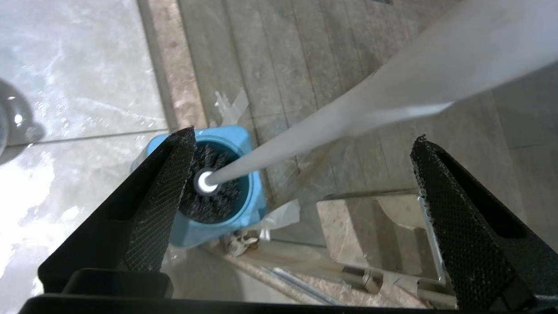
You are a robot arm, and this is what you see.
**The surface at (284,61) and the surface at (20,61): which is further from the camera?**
the surface at (284,61)

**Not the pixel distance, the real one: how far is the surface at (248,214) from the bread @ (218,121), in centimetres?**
no bread visible

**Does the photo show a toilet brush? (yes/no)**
yes

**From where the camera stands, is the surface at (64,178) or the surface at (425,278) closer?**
the surface at (425,278)

